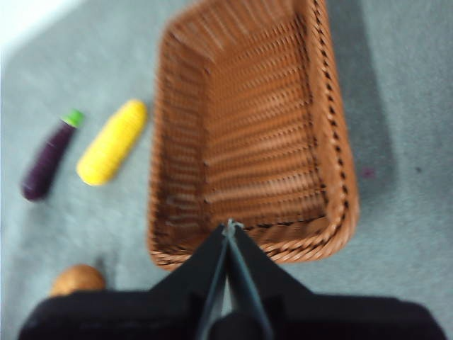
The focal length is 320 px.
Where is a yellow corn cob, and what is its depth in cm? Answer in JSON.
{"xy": [102, 157], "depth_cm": 43.4}
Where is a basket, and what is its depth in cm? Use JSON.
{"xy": [252, 150], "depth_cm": 32.3}
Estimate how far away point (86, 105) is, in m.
0.567
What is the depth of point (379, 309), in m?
0.056
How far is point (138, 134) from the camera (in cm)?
45.3
